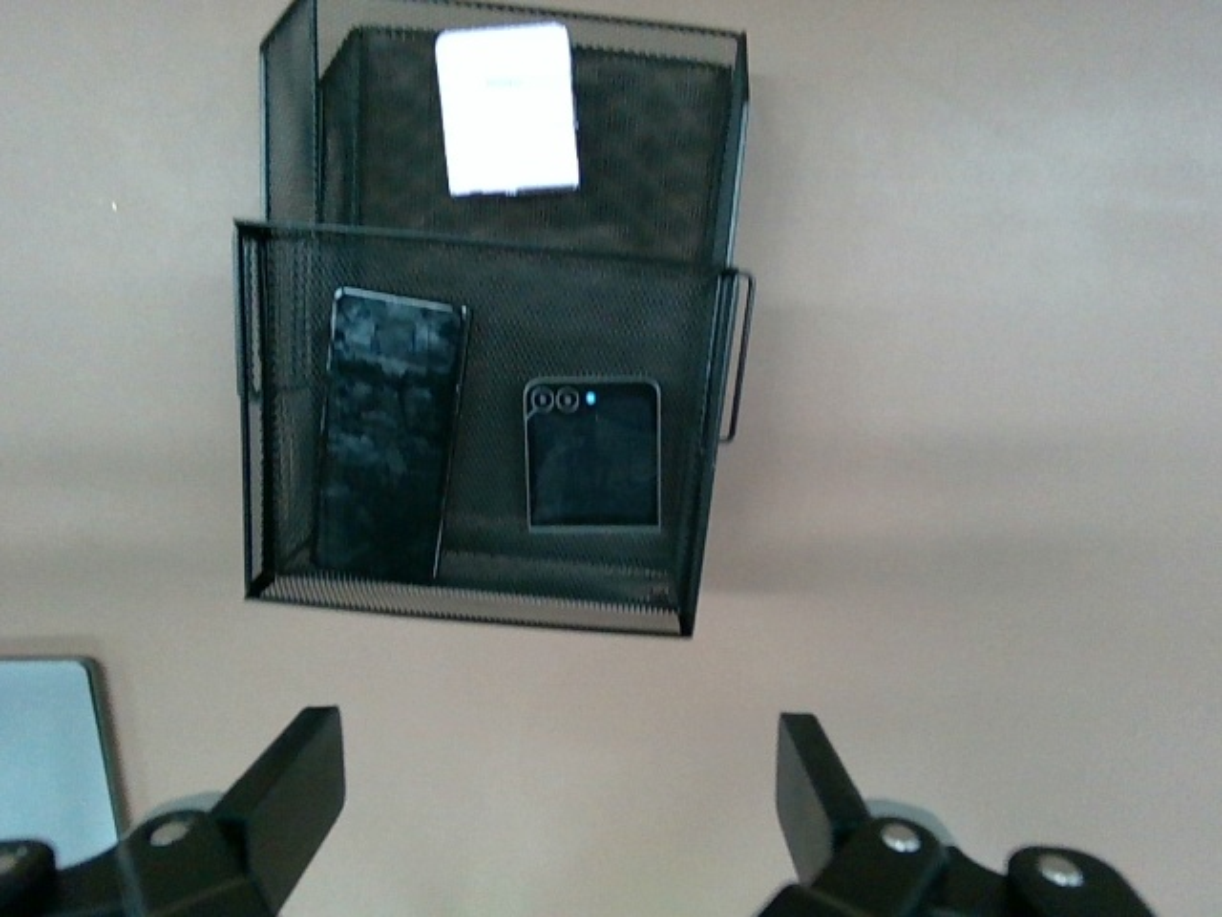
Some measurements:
Input: Estimate the phone at (396, 358)'s real width, not how big it looks in the image. In centimetres, please.
Output: 7.0 cm
